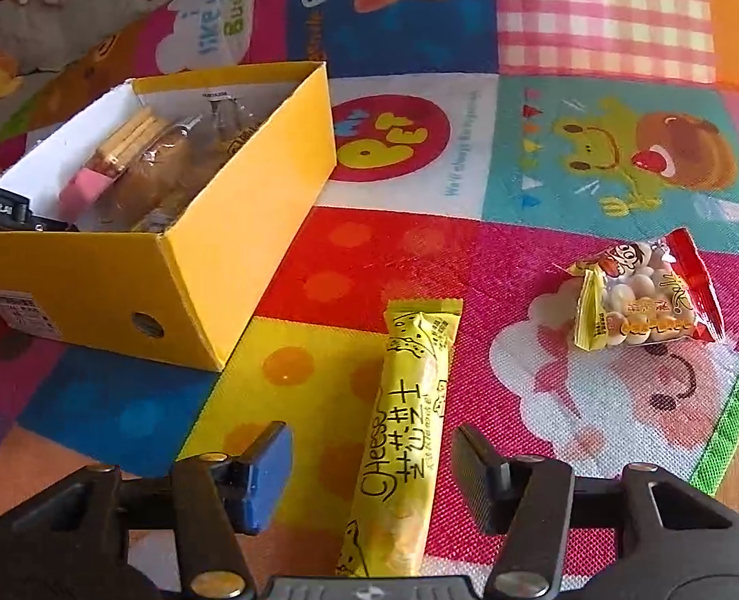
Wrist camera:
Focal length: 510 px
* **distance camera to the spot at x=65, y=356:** 24.7 cm
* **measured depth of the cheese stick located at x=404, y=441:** 14.6 cm
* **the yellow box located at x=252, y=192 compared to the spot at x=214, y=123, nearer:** the yellow box located at x=252, y=192
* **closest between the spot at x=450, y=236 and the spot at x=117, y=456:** the spot at x=117, y=456
